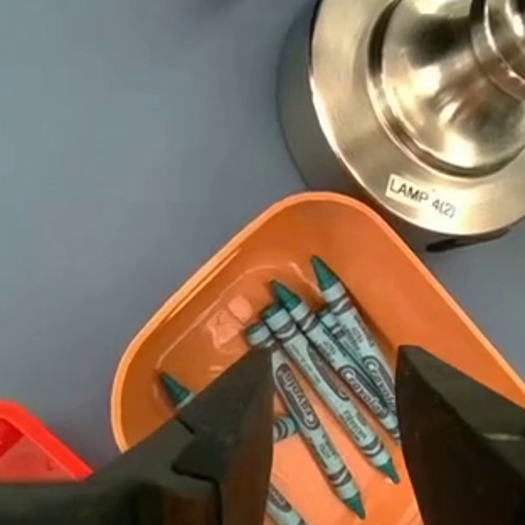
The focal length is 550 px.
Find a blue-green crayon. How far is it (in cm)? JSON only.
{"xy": [302, 350], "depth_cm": 21.3}
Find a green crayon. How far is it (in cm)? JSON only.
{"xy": [369, 355], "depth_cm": 22.1}
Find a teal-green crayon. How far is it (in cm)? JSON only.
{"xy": [281, 514], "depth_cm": 20.8}
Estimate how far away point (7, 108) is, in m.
0.196
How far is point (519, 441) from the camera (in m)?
0.067
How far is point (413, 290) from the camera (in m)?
0.184
